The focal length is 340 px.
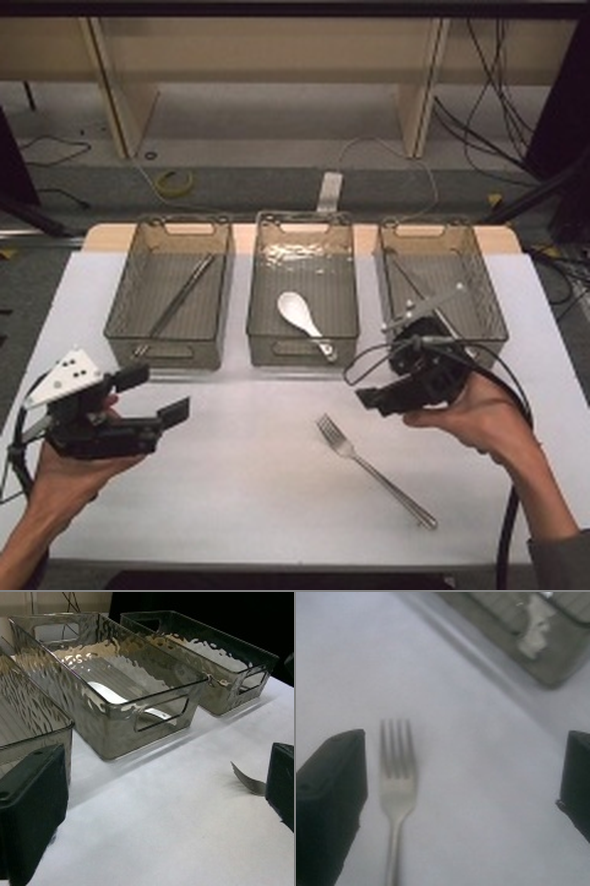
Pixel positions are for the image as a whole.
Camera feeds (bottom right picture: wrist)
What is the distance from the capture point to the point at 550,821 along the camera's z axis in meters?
0.210

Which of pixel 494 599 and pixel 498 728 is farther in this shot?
pixel 498 728

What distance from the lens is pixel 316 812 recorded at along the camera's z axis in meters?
0.065

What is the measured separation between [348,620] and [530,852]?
0.699ft

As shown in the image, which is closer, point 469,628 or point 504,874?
point 504,874

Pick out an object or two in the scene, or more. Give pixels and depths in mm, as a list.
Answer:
- fork [396, 775]: 222 mm

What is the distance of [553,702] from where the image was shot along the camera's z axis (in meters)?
0.232

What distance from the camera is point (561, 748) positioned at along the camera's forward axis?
222 millimetres

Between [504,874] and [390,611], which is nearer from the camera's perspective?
[504,874]

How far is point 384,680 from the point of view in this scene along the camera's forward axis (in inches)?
9.56

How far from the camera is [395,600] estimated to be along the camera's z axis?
262mm

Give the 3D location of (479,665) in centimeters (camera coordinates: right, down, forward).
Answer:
(2.7, -5.4, 24.3)

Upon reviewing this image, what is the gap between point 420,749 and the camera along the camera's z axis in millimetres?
227

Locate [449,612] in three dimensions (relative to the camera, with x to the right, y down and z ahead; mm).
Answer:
(5, -98, 256)

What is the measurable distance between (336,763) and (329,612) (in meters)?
0.223

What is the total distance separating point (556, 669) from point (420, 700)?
0.093 metres

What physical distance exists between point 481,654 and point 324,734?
127mm

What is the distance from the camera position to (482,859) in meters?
0.205
